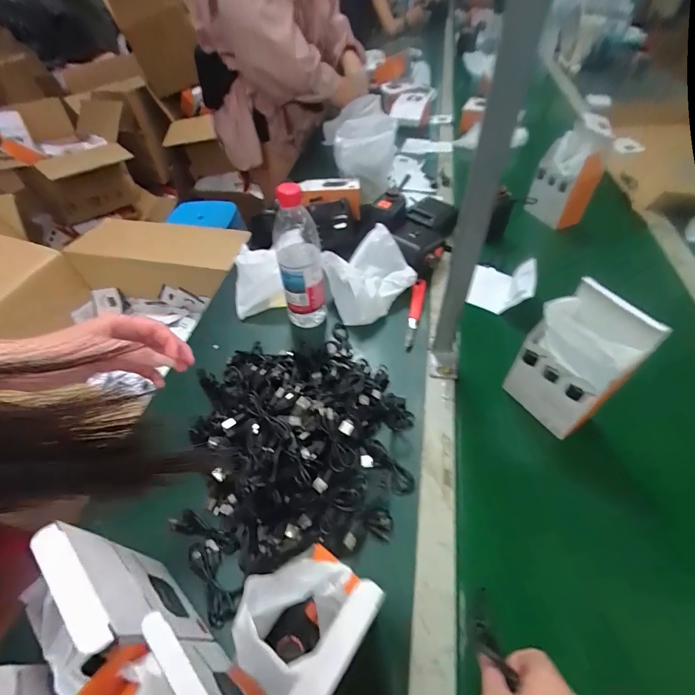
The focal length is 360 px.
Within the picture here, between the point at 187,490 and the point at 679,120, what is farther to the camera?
the point at 679,120

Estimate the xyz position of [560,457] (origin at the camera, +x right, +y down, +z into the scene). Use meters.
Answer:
(0.293, 0.151, 0.499)

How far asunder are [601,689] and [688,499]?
0.789 ft

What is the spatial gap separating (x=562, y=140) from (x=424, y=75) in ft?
3.52

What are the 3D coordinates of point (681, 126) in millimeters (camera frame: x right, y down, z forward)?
(1005, -666, 1091)

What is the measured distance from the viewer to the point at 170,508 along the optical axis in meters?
0.46

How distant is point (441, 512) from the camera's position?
41.0 cm

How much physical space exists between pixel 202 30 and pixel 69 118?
155.9cm

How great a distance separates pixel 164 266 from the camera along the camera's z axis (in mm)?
842

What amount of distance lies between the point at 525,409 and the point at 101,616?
48.9 cm

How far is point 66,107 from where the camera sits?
1756 mm

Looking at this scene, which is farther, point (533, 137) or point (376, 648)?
point (533, 137)

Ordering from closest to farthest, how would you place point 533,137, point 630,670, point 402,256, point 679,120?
point 630,670 → point 402,256 → point 679,120 → point 533,137

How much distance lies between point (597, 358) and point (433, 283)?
330mm

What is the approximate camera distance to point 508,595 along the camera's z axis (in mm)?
484

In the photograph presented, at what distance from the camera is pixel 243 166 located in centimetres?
112.1

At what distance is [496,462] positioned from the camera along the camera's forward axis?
521 mm

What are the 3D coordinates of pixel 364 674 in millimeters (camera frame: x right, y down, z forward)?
(17, 320, 355)

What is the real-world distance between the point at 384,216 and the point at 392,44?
2.26 m

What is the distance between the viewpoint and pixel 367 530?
1.295 feet

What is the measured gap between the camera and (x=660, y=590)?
1.408 feet

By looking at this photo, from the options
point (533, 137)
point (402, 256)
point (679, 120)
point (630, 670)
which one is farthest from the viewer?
point (533, 137)
